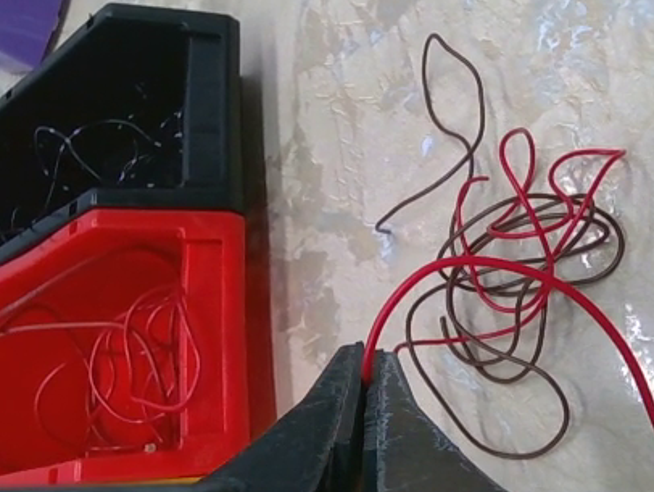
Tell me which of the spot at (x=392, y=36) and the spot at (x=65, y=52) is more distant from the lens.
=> the spot at (x=65, y=52)
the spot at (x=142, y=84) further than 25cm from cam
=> yep
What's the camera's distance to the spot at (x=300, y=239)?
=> about 32.0cm
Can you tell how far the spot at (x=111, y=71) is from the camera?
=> about 38.0cm
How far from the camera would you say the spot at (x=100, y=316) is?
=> about 38.0cm
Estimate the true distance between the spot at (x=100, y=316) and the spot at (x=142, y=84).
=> about 13.9cm
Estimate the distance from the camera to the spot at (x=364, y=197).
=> about 29.8cm
